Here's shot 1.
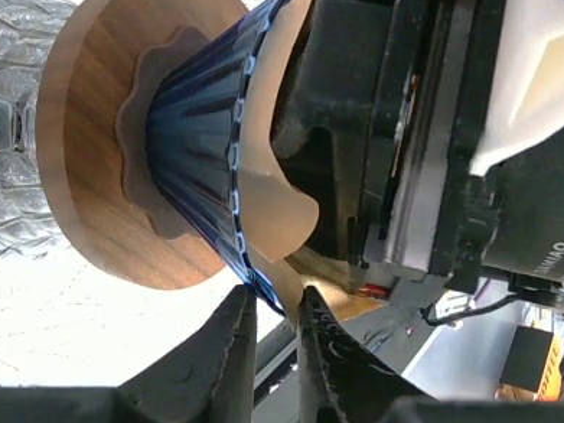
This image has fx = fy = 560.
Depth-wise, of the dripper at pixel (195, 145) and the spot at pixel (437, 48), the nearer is the spot at pixel (437, 48).
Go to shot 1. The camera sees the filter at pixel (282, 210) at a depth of 4.8 inches.
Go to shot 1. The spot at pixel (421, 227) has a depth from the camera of 3.2 inches.
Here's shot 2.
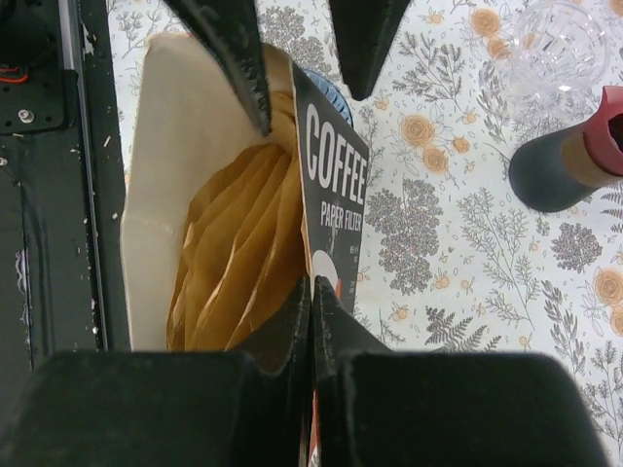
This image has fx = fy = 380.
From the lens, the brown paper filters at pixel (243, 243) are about 5.7 inches away.
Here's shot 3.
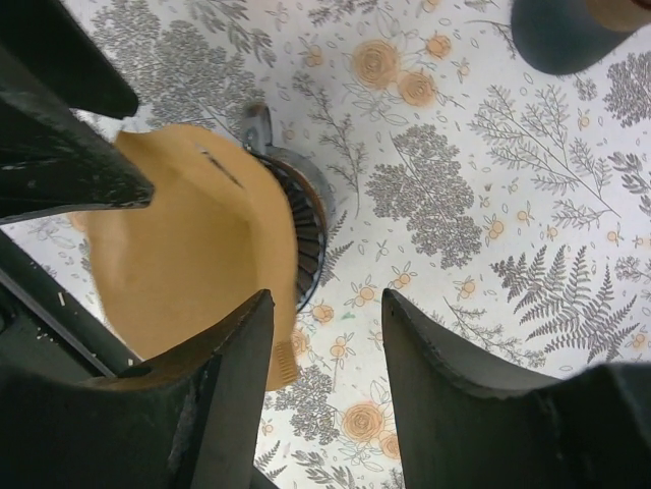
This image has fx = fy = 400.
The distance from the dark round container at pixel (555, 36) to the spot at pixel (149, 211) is 12.4 inches.
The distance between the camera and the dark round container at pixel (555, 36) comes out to 11.8 inches.
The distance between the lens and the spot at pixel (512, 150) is 13.8 inches.
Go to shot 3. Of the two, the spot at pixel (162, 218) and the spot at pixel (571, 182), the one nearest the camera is the spot at pixel (162, 218).
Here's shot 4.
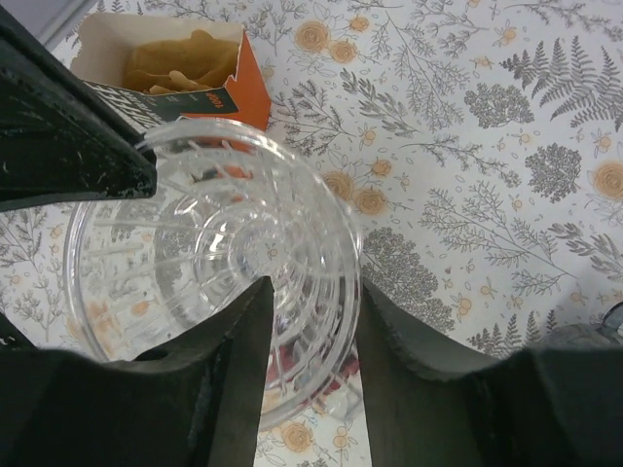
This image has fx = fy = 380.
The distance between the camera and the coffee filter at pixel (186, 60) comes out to 13.3 inches.
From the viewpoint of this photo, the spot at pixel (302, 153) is 16.4 inches away.
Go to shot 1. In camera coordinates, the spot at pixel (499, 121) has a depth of 3.1 inches.
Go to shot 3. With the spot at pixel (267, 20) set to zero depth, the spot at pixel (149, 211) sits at -6.0 inches.
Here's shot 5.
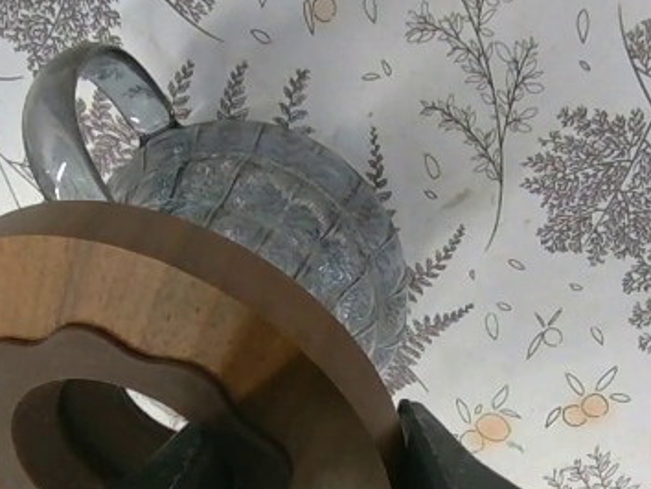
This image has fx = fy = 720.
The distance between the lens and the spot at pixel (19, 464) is 5.3 inches.
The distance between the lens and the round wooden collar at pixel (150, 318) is 4.3 inches.
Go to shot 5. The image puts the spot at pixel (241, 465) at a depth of 4.7 inches.
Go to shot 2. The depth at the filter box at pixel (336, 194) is 6.9 inches.
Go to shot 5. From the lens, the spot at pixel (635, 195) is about 9.1 inches away.
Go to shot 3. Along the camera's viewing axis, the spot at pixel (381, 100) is 13.4 inches out.
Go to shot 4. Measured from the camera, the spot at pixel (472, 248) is 15.4 inches away.
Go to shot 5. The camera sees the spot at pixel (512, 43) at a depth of 8.8 inches.
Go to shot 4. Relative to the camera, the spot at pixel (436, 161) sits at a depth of 16.0 inches.
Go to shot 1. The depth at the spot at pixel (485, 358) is 30.5 inches.
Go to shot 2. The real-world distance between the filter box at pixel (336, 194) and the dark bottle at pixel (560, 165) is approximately 12.5 inches.
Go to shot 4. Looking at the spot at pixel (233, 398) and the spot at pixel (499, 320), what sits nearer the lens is the spot at pixel (233, 398).
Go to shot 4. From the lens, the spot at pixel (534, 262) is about 15.1 inches away.
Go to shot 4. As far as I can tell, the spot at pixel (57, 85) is 4.2 inches from the camera.
